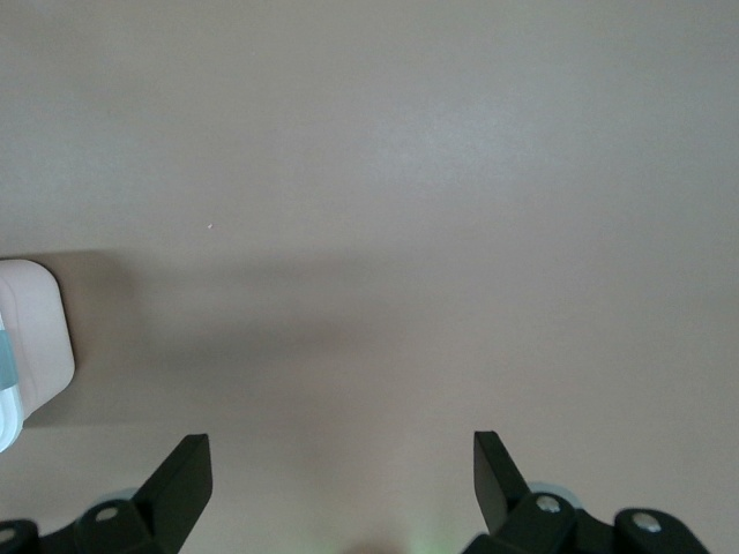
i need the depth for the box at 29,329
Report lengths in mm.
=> 537
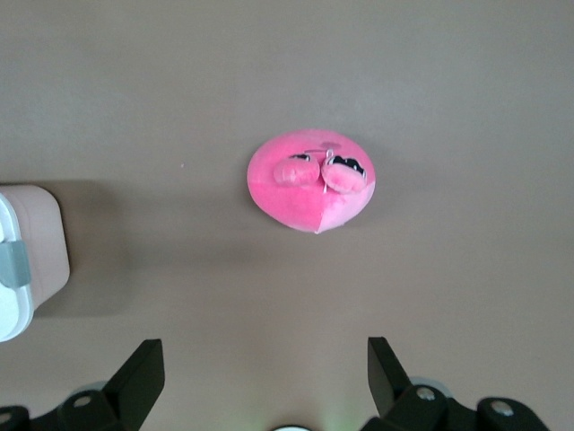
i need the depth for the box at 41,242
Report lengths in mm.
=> 536
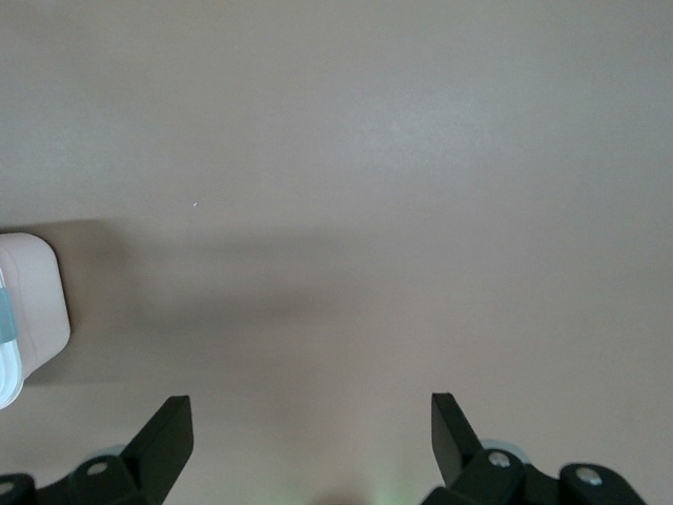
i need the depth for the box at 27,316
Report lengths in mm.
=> 529
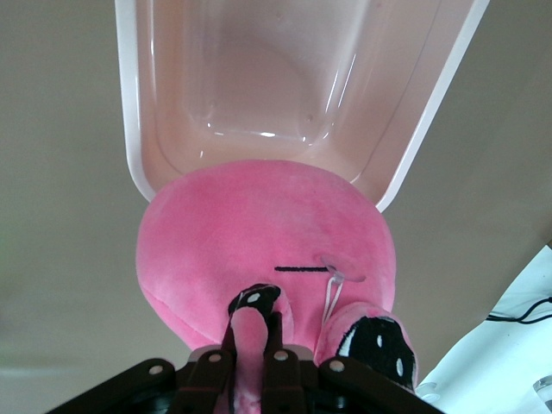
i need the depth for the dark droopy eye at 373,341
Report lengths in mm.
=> 151
